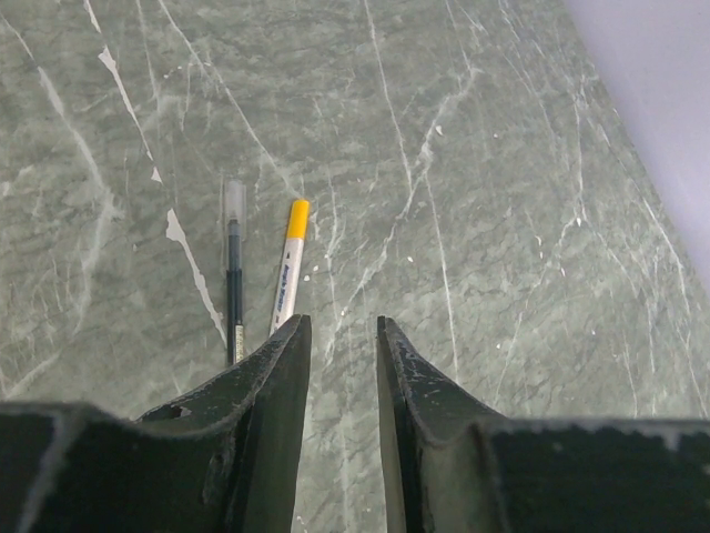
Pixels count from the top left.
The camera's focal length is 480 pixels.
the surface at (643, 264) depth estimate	555 millimetres
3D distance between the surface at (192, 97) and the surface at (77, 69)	70 millimetres
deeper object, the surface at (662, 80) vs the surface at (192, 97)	The surface at (662, 80)
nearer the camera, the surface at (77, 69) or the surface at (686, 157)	The surface at (77, 69)
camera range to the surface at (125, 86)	314 millimetres
